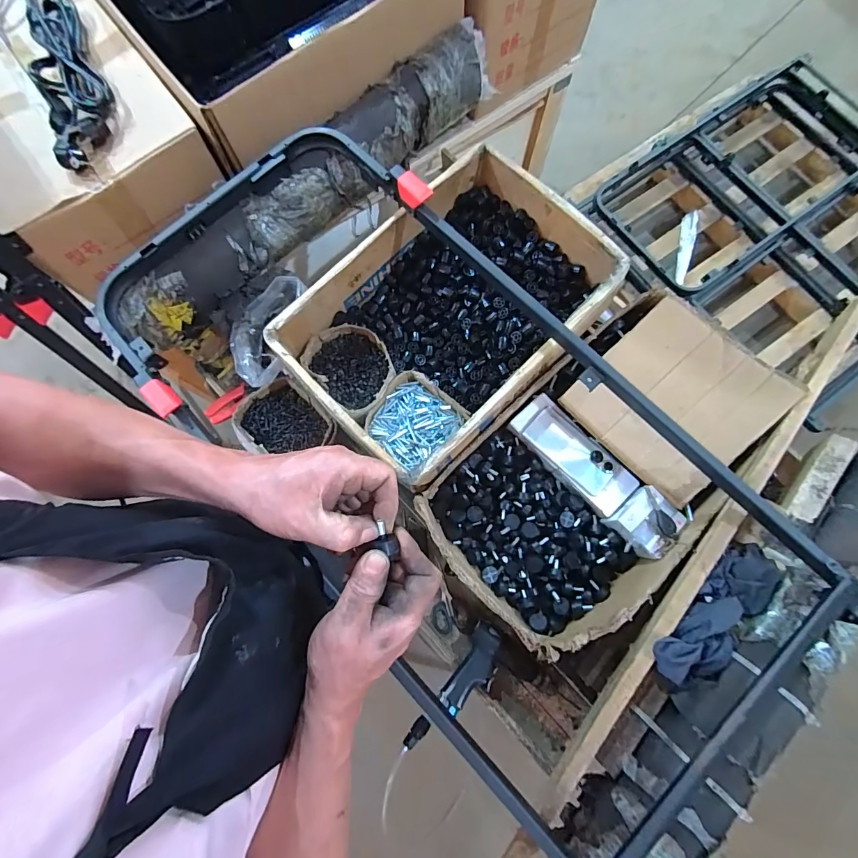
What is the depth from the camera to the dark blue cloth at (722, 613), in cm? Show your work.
Edges: (766, 556), (668, 684)
Real size across the view ~ 21.7 cm
Size in pixels = sqrt((766 - 668)**2 + (684 - 556)**2) = 161 px
Focal length ~ 420 px
Depth = focal length * real size / size in pixels = 420 * 21.7 / 161 = 56.6 cm
